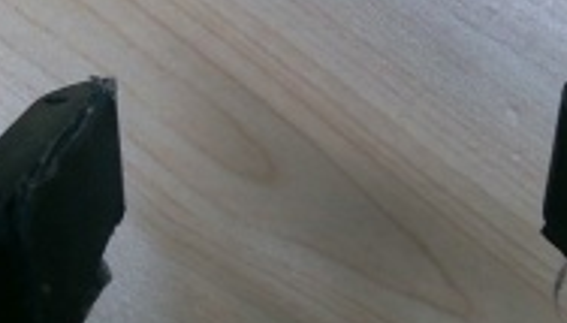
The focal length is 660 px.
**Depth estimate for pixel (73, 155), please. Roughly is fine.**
3 inches

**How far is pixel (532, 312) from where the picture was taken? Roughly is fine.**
5 inches

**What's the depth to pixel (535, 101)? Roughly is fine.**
5 inches

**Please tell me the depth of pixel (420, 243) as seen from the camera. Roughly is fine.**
5 inches

